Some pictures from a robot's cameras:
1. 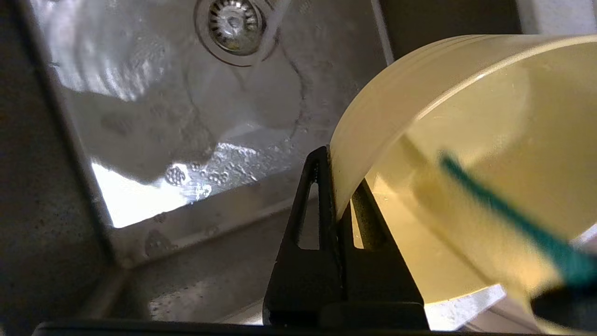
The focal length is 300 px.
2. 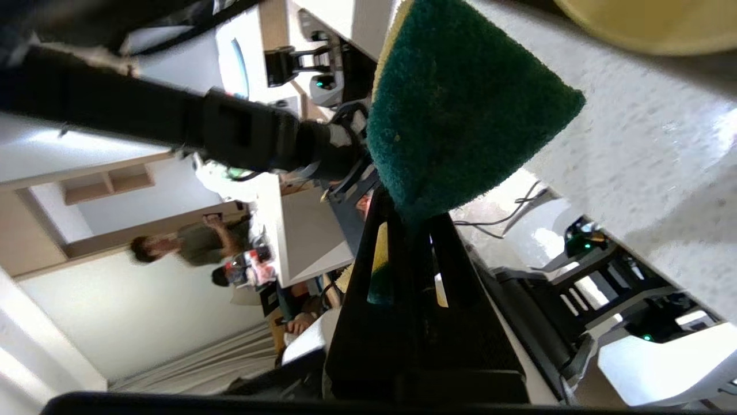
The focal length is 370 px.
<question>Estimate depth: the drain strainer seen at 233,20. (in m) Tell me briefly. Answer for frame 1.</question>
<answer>The z-distance from the camera to the drain strainer seen at 233,20 is 0.436 m.</answer>
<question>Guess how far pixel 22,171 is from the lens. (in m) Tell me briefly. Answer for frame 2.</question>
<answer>Seen from the camera, pixel 22,171 lies at a depth of 2.741 m.</answer>
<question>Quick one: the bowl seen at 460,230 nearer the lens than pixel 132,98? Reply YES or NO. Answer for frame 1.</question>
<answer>YES</answer>
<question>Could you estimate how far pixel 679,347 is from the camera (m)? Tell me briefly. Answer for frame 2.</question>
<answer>The estimated depth of pixel 679,347 from the camera is 0.799 m.</answer>
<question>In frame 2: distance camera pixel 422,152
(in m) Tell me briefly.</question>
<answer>Looking through the camera, pixel 422,152 is about 0.103 m away.</answer>
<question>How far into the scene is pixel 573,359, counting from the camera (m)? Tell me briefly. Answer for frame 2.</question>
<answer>From where the picture was taken, pixel 573,359 is about 0.495 m away.</answer>
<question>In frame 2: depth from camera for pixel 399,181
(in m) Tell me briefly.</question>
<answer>The distance between the lens and pixel 399,181 is 0.105 m.</answer>
